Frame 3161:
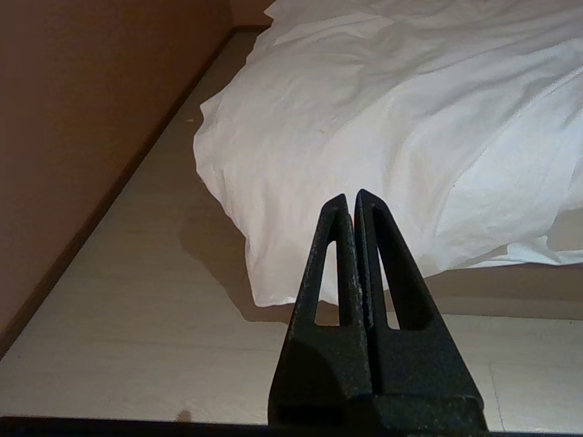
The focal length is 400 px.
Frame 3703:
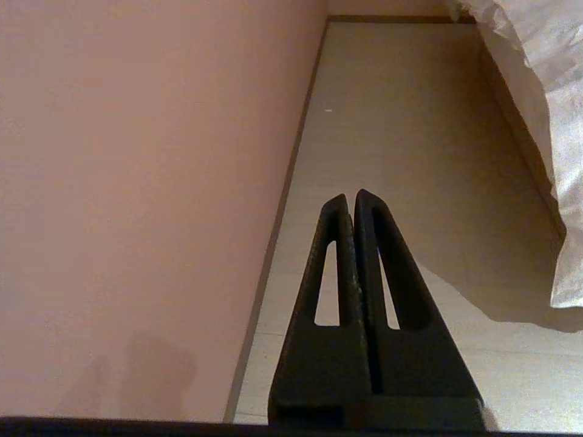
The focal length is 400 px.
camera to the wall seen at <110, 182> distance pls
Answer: 0.415 metres
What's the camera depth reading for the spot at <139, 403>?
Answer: 0.497 metres
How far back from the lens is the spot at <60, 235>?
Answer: 0.351 metres
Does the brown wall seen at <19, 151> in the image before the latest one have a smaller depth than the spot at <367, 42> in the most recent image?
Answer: yes
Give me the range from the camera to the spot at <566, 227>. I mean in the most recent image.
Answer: 0.713 metres
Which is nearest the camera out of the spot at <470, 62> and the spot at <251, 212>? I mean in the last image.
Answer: the spot at <251, 212>
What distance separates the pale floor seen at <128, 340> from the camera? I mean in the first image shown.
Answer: 1.040 metres
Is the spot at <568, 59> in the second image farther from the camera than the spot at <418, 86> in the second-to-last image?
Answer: yes
